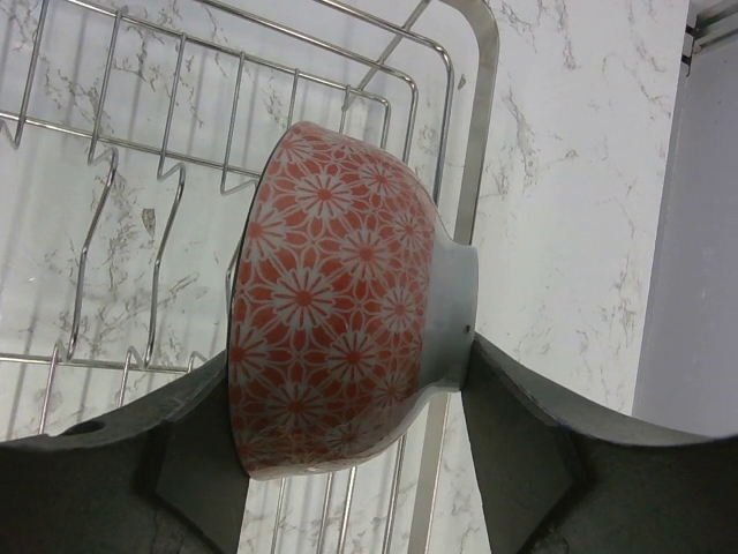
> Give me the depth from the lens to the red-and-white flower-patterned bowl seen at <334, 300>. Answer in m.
~0.099 meters
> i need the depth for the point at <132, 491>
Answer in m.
~0.063 meters
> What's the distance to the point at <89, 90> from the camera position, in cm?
~23.5 centimeters
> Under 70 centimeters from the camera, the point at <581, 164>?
yes
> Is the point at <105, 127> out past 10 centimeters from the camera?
yes
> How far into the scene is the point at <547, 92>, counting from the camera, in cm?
~35.0 centimeters
